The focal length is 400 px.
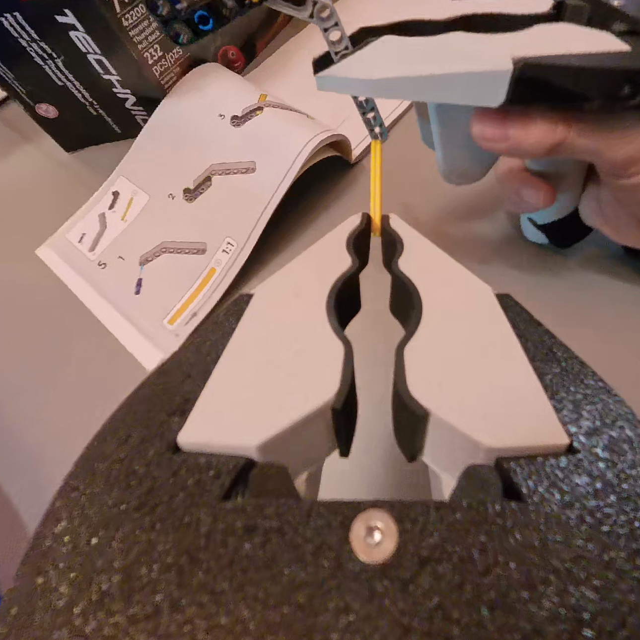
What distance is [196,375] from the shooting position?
0.083 meters

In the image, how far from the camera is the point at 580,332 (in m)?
0.201

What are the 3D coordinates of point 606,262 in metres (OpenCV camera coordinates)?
(0.167, -0.034, 0.208)

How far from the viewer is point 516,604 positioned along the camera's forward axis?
0.154ft

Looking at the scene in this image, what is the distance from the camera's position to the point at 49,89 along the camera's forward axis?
0.265 m

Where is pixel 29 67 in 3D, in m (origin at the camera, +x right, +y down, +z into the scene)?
(-0.175, -0.157, 0.251)

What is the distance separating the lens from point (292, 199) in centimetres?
26.4

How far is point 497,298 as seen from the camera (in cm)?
9.1

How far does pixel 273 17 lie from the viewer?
305 mm

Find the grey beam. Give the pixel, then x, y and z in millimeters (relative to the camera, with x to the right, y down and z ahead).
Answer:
[301, 4], at (-6, -101, 115)

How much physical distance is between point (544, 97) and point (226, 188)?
0.610ft

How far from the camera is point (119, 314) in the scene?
26.1 cm

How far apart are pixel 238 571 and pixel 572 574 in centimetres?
3.9

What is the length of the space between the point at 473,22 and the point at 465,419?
0.484ft
